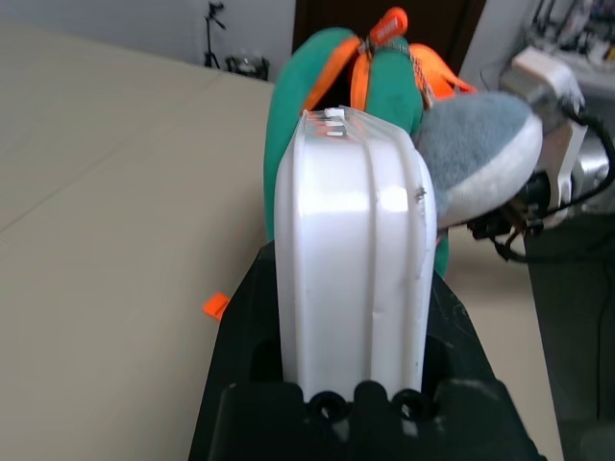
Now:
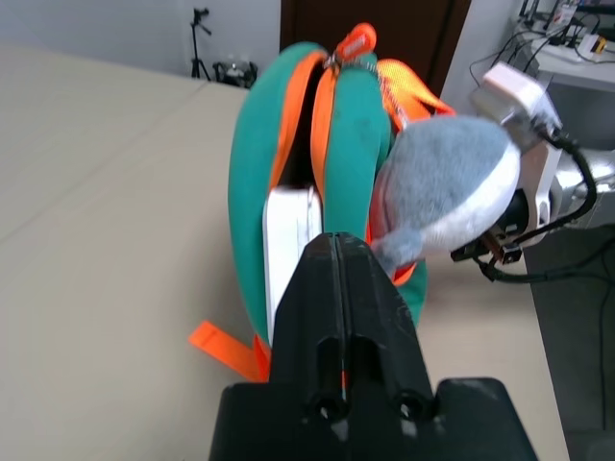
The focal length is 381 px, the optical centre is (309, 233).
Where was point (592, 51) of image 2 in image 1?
[603, 58]
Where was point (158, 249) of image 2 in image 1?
[179, 225]
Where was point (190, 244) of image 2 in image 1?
[210, 222]
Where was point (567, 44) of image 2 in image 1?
[578, 50]
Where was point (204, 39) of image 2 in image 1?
[217, 33]
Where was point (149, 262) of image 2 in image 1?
[171, 237]
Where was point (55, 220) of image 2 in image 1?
[80, 194]
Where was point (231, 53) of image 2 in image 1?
[243, 48]
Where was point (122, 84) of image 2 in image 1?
[142, 69]
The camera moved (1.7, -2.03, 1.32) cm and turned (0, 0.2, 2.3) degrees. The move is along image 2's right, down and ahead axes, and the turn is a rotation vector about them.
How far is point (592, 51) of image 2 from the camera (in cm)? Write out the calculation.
Same point in image 1: (603, 58)
Lens distortion: small
Without the rotation = (603, 58) rotated by (0, -0.2, -2.3) degrees = (594, 47)
Shift in y = 47 − 51 = -4 px, too small to triangulate
Depth ≈ 136.3 cm
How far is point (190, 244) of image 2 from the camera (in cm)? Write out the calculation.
Same point in image 1: (210, 222)
Lens distortion: small
Without the rotation = (210, 222) rotated by (0, -0.2, -2.3) degrees = (208, 226)
Shift in x = 208 − 190 = 18 px
Pixels from centre = 208 − 309 = -101 px
Depth = (focal length × move right − pixels from centre × move ahead) ÷ shift = (381 × 1.7 − (-101) × 1.32) ÷ 18 = (647.7 − (-133.32)) ÷ 18 = 781.02 ÷ 18 = 43.4 cm
